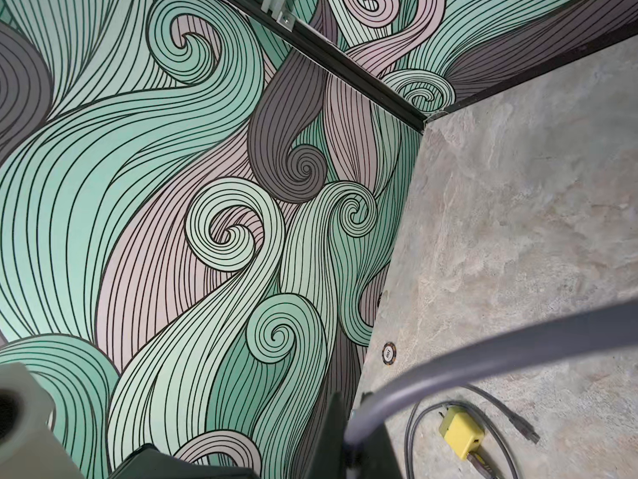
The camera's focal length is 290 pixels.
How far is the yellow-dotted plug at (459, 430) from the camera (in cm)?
37.3
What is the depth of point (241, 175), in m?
0.530
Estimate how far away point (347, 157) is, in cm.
63.5
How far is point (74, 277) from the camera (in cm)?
42.3
